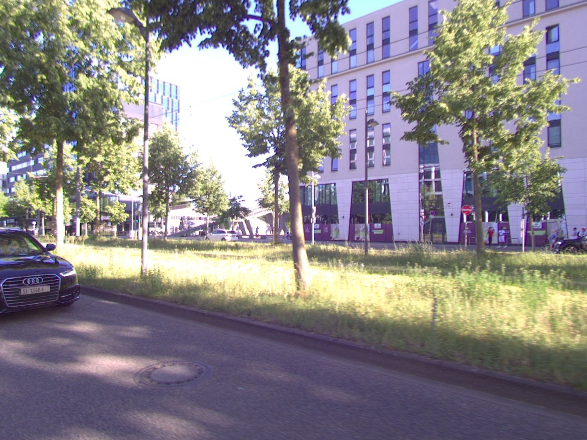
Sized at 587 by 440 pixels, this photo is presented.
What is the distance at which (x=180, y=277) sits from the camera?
8654 mm

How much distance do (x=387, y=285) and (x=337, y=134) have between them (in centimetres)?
1316

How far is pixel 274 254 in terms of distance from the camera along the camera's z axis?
64.0 ft

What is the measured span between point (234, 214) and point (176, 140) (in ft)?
112

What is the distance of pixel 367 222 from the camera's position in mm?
46154

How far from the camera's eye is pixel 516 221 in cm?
3713

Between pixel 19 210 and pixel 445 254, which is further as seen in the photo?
pixel 19 210

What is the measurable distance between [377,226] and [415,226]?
167 inches

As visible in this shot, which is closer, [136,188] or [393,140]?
[136,188]

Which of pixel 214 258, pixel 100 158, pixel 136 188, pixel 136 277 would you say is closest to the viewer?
pixel 136 277

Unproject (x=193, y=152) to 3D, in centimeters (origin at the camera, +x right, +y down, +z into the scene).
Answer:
(-706, -469, 2825)

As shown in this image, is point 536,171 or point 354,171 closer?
point 536,171

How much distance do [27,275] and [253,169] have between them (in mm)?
15718

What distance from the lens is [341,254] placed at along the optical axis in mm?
17356

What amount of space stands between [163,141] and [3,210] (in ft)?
220

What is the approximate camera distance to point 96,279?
8913 millimetres

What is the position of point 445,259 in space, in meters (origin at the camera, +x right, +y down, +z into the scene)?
(5.40, 1.35, 14.89)

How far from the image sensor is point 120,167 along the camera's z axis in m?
34.0

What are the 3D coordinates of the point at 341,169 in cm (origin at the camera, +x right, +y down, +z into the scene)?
(565, -585, 4814)

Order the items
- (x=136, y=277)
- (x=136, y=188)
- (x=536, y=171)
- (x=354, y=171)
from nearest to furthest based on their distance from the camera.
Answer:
1. (x=136, y=277)
2. (x=536, y=171)
3. (x=136, y=188)
4. (x=354, y=171)

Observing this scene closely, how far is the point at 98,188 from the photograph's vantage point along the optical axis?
113 feet

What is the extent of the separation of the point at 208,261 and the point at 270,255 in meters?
3.97

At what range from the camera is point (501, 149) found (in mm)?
17072
